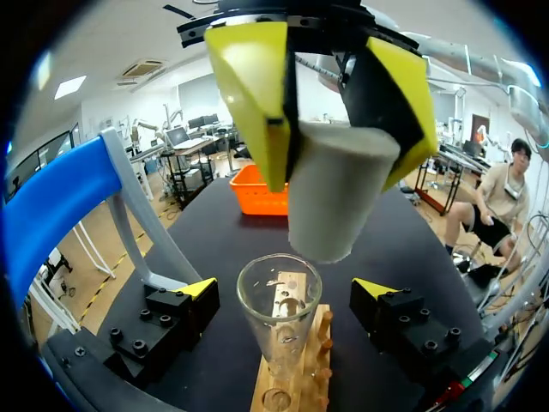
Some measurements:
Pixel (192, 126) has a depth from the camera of 4.770 meters.
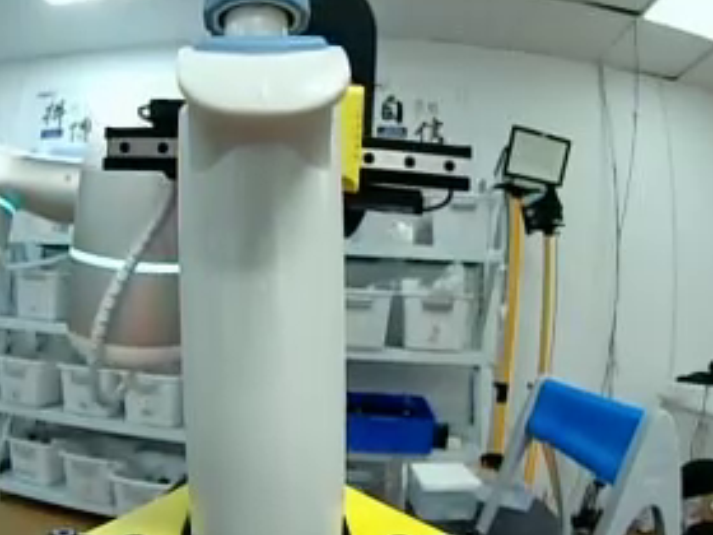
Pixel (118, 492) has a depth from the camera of 1.967 meters.
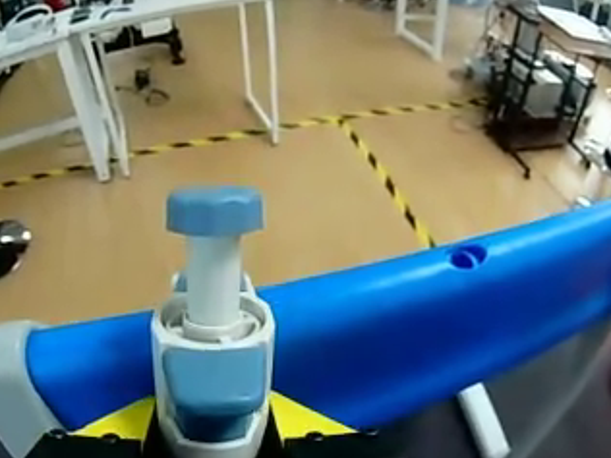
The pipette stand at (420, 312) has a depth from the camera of 0.121 meters.
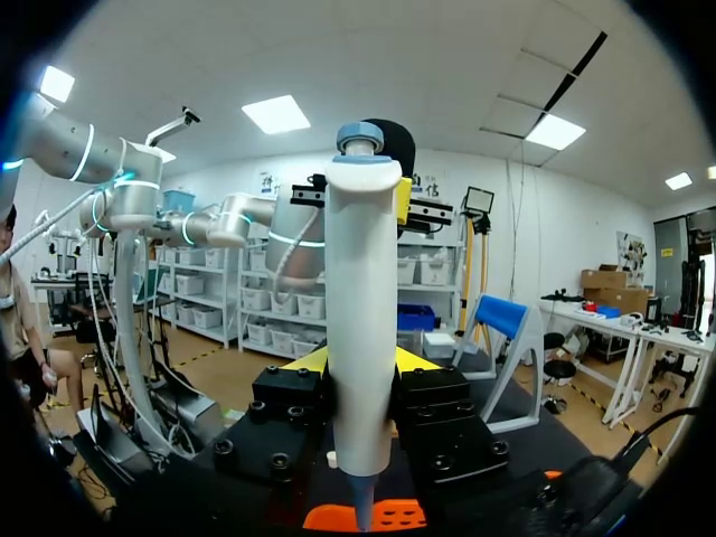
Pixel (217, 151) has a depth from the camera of 2.748 meters.
